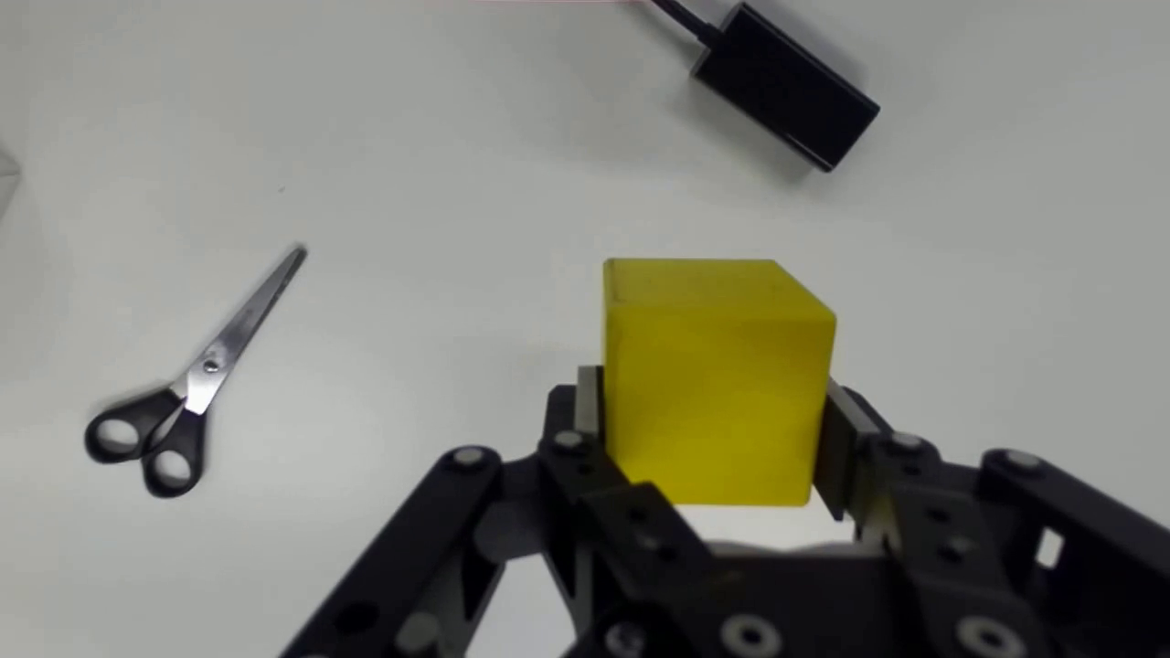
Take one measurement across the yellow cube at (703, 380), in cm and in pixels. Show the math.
Actual size ≈ 6.6 cm
Endpoints: (687, 504), (719, 260)
Apparent size = sqrt((719 - 687)^2 + (504 - 260)^2) = 246 px
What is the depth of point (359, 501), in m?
0.301
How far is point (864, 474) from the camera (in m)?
0.124
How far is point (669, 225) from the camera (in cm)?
24.7
